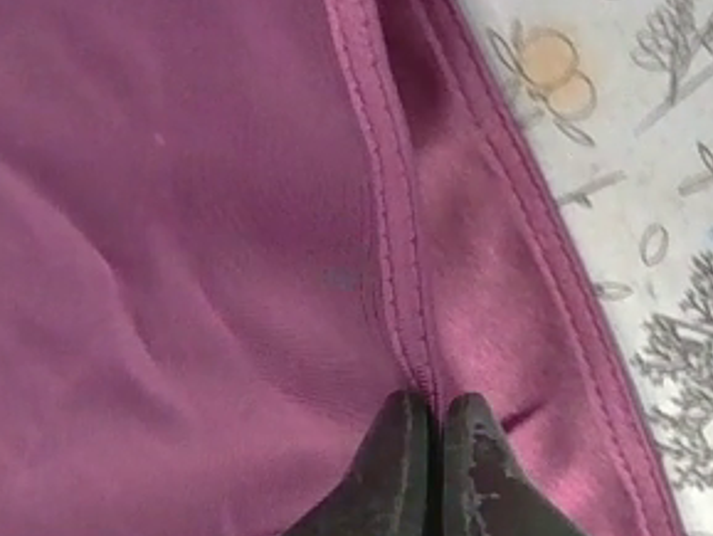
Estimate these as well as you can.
Is it point (657,243) or point (240,223) that's closer to the camera? point (657,243)
Which is further into the scene, point (487,1) or point (166,146)? point (166,146)
Checking: how far is point (220,146) from my camera right now in m? 0.211
what is distance of point (447,40) to the camera
[m] 0.187
Looking at this photo, what's the depth of point (151,104) in m? 0.215
